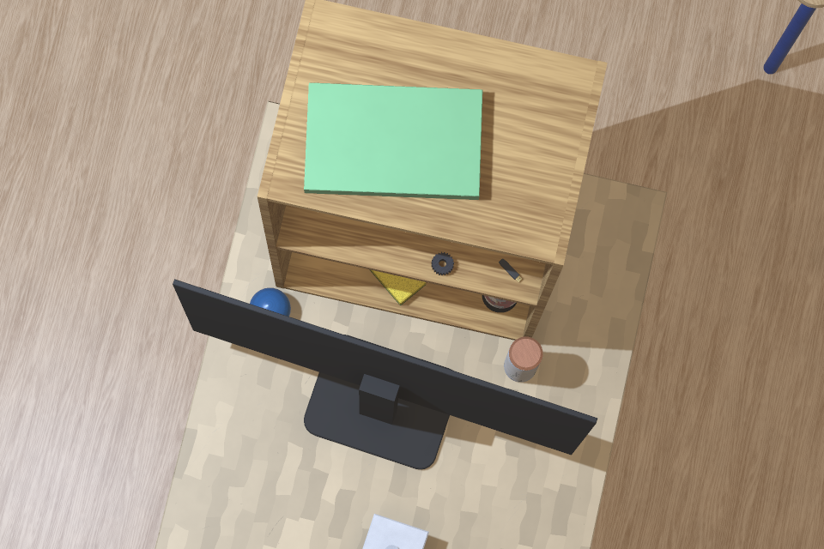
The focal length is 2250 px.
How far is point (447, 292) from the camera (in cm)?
362.1
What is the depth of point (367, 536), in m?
3.494
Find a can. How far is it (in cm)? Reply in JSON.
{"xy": [523, 359], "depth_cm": 348.0}
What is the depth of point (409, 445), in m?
3.575
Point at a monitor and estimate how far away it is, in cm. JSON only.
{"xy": [382, 384], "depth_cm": 332.0}
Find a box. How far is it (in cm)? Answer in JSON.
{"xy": [393, 141], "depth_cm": 299.7}
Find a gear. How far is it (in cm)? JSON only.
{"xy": [444, 258], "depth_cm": 329.7}
